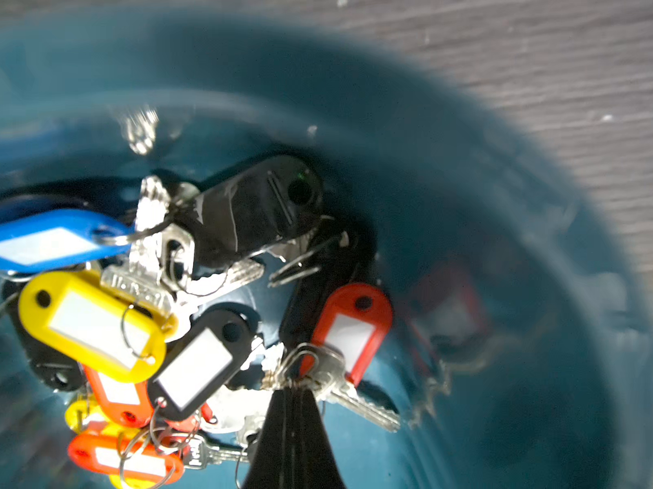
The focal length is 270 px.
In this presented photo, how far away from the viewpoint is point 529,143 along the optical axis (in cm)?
8.1

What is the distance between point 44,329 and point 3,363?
2.3 centimetres

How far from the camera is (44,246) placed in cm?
6.8

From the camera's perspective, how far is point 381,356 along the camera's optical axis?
0.104 m

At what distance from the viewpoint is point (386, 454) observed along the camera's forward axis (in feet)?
0.394

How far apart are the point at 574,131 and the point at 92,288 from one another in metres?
0.149

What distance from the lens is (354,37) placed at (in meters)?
0.071

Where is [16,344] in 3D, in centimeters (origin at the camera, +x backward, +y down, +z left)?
(-8.7, 3.3, 11.0)

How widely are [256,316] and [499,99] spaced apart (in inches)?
3.73

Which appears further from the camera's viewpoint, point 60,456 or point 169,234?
point 60,456

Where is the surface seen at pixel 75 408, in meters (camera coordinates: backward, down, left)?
(-0.103, 0.063, 0.103)

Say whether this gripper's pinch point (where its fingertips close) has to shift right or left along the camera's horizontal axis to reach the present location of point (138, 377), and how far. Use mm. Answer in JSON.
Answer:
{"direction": "left", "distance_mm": 57}

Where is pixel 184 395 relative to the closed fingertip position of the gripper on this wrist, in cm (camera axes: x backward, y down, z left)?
(-0.3, 0.1, 4.5)

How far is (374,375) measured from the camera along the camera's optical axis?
0.350ft

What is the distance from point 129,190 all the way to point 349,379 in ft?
0.299

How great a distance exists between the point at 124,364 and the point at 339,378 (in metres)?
0.073

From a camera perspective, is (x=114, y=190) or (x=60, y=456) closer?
(x=114, y=190)

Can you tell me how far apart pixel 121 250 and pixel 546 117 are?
0.410 feet

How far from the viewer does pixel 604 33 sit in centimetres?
7.3

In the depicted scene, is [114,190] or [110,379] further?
[110,379]

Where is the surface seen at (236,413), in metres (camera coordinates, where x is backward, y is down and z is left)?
(-0.111, 0.066, 0.038)

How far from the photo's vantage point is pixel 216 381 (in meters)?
0.096

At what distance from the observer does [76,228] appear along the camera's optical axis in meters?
0.066

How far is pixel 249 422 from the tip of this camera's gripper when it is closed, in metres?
0.036

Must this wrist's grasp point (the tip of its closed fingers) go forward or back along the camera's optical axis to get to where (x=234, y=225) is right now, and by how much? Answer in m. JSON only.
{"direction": "back", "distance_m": 0.018}
